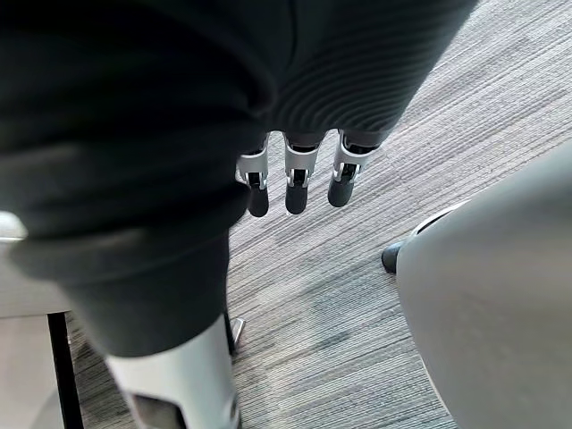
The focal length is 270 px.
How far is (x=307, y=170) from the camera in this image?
0.15 metres

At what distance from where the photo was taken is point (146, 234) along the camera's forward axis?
50 millimetres

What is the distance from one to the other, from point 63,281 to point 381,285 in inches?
22.02

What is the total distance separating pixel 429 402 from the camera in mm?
478

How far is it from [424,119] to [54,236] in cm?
65.1

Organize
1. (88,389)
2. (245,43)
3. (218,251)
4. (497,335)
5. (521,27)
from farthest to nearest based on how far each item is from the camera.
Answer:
(88,389), (521,27), (497,335), (218,251), (245,43)

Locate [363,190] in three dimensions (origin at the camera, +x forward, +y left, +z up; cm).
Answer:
(58.1, -18.6, 7.5)

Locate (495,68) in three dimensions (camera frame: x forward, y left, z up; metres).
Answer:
(0.517, -0.427, 0.307)

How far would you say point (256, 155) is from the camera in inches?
5.51

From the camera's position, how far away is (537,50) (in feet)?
1.62

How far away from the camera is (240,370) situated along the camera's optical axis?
2.081 ft

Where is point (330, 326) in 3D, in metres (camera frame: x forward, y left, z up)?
(0.567, -0.112, -0.213)

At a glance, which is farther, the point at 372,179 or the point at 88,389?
the point at 88,389

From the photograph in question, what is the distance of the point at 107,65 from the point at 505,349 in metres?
0.22

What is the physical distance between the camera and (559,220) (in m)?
0.14

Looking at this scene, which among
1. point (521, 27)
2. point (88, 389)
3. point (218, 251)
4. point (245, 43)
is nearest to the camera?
point (245, 43)

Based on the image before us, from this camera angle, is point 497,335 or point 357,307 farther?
point 357,307

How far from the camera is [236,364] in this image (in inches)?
25.29

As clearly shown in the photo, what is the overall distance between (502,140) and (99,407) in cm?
117.4

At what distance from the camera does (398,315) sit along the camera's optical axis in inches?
20.47

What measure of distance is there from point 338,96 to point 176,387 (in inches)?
3.11

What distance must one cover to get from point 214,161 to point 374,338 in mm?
570

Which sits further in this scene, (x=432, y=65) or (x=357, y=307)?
(x=357, y=307)
